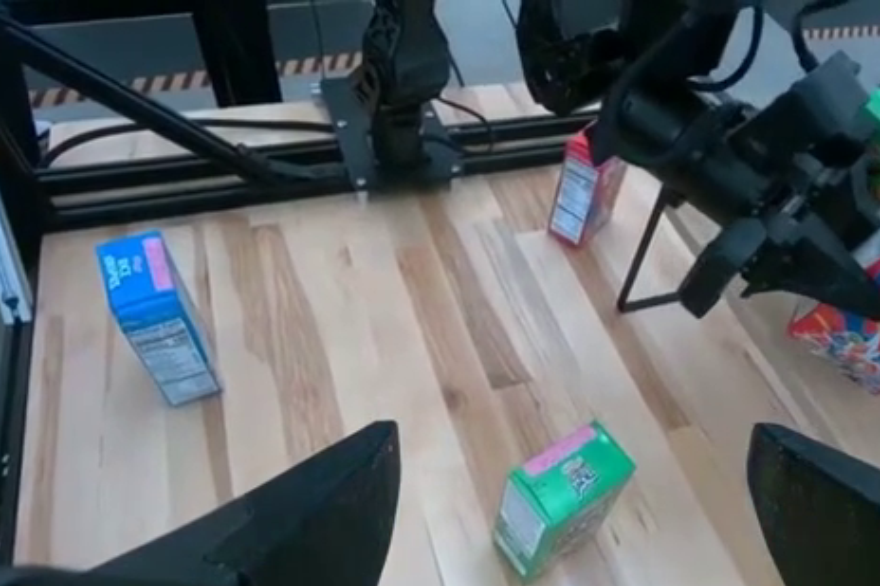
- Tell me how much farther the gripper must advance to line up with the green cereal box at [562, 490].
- 22.2 centimetres.
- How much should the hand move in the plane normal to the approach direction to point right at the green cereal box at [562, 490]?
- Right by 1.3 centimetres, down by 15.7 centimetres.
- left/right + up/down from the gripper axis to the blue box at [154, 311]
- Left by 26.6 centimetres, down by 7.0 centimetres.
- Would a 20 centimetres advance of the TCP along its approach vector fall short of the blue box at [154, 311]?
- Yes.
